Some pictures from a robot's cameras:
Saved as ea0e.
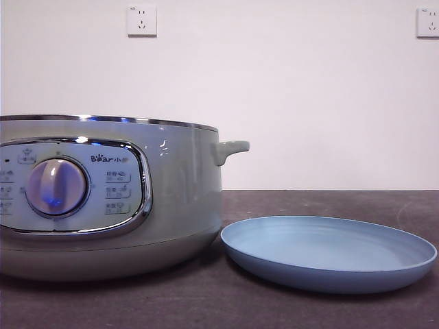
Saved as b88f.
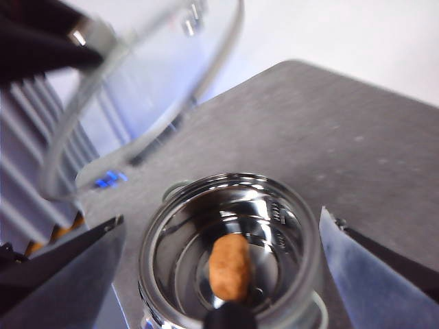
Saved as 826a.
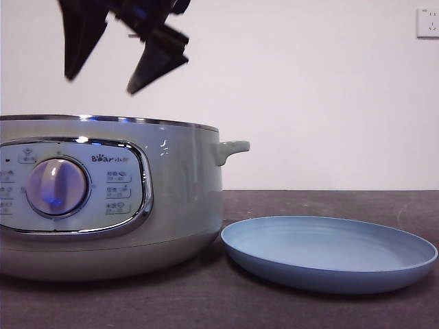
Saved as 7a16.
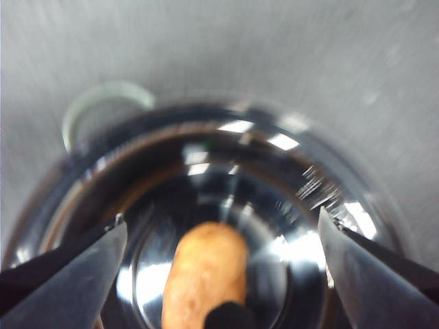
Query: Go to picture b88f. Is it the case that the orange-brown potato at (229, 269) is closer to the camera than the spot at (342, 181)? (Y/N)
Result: Y
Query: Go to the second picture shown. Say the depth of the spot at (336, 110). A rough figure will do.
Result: approx. 0.77 metres
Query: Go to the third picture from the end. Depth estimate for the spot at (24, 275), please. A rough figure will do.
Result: approx. 0.08 metres
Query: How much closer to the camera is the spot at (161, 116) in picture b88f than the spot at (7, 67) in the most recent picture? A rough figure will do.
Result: 0.17 metres
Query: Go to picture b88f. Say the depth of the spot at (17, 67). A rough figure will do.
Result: approx. 0.20 metres
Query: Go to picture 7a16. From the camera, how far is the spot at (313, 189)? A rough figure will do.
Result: approx. 0.22 metres
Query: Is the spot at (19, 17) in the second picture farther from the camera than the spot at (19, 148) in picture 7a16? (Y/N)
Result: N
